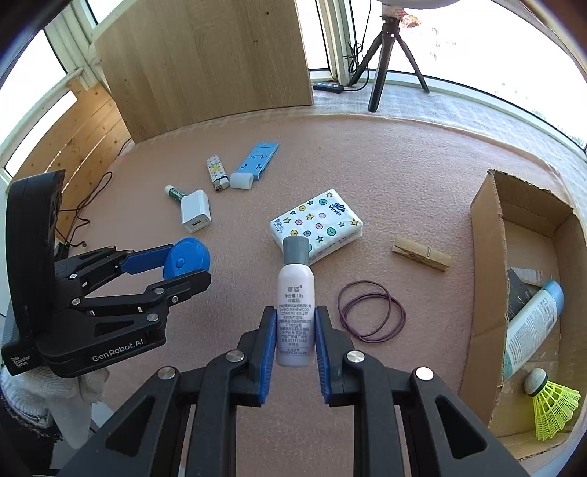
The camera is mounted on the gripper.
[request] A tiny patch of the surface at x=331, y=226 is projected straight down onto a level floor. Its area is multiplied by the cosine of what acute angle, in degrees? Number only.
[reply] 2
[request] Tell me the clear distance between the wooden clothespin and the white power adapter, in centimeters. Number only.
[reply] 20.9
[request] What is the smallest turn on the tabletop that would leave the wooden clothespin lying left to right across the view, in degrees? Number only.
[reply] 28
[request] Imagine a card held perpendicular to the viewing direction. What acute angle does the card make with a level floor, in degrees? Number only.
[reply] 33
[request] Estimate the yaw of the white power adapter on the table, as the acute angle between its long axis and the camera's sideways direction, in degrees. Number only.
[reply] 50
